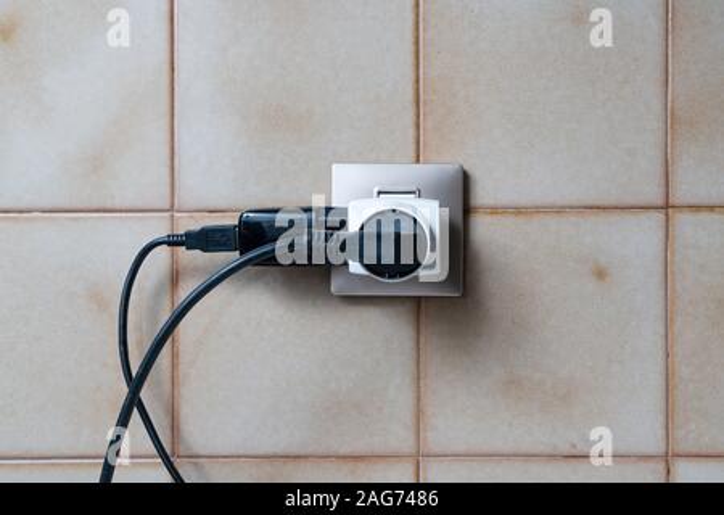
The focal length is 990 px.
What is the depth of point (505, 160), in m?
0.612
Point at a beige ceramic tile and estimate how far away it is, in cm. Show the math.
Position in the image: (543, 472)
Endpoints: (423, 469), (665, 472)
Span in the image = √((665 - 423)² + (472 - 469)²) = 242 px
Physical span ≈ 14.9 cm
Distance from the camera = focal length × physical span / span in the image = 990 × 14.9 / 242 = 61.0 cm
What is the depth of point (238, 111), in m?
0.614
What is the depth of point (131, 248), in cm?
61.7
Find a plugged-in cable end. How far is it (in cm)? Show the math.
Position in the image: (213, 238)
Endpoints: (184, 240), (237, 238)
Span in the image = √((237 - 184)² + (240 - 238)²) = 53 px
Physical span ≈ 3.2 cm
Distance from the camera = focal length × physical span / span in the image = 990 × 3.2 / 53 = 59.8 cm
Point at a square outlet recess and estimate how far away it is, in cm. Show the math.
Position in the image: (403, 182)
Endpoints: (396, 164), (412, 295)
Span in the image = √((412 - 396)² + (295 - 164)²) = 132 px
Physical span ≈ 8.0 cm
Distance from the camera = focal length × physical span / span in the image = 990 × 8.0 / 132 = 60.0 cm
